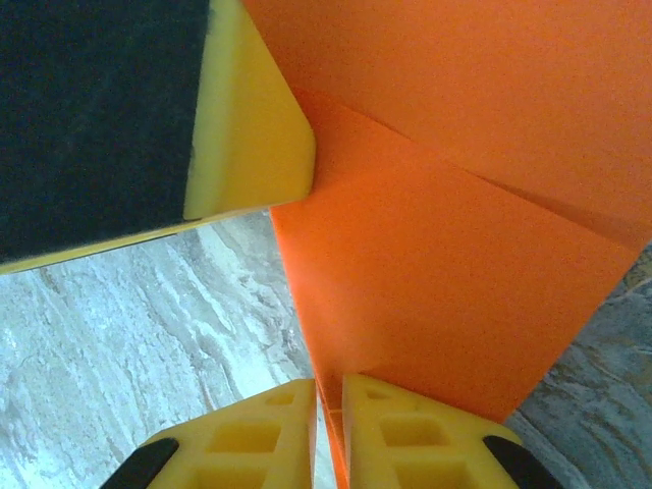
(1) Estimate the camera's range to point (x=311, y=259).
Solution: 9.4 centimetres or so.
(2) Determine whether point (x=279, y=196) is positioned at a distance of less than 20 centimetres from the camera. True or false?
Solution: true
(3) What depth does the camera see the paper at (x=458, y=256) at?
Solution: That's 7.8 centimetres.
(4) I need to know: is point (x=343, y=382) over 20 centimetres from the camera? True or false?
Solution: false
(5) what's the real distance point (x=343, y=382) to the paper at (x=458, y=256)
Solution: Looks like 3.8 centimetres.
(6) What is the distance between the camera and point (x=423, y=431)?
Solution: It's 7.2 centimetres away.
